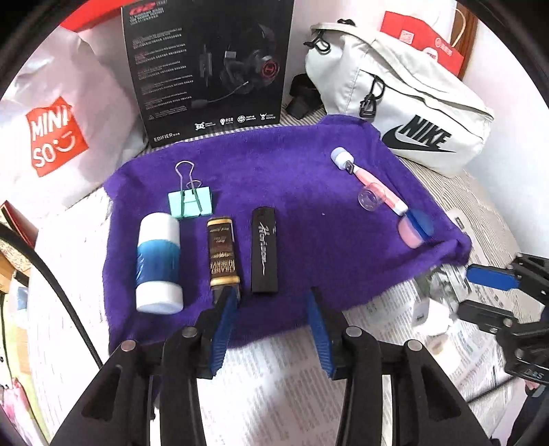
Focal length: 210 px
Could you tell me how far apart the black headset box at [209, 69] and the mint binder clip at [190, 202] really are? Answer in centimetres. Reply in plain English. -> As the crow flies, the black headset box at [209, 69] to the mint binder clip at [190, 202] is 18.3cm.
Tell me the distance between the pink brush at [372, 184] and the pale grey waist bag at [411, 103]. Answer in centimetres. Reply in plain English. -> Between the pink brush at [372, 184] and the pale grey waist bag at [411, 103], the distance is 15.6cm.
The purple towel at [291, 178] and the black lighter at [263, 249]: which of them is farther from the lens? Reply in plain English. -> Of the purple towel at [291, 178] and the black lighter at [263, 249], the more distant from the viewpoint is the purple towel.
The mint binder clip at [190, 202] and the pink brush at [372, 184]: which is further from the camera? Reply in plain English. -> Of the mint binder clip at [190, 202] and the pink brush at [372, 184], the one with the larger depth is the pink brush.
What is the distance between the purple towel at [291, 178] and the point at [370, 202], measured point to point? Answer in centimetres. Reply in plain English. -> Measured in 3D, the distance from the purple towel at [291, 178] to the point at [370, 202] is 9.2cm.
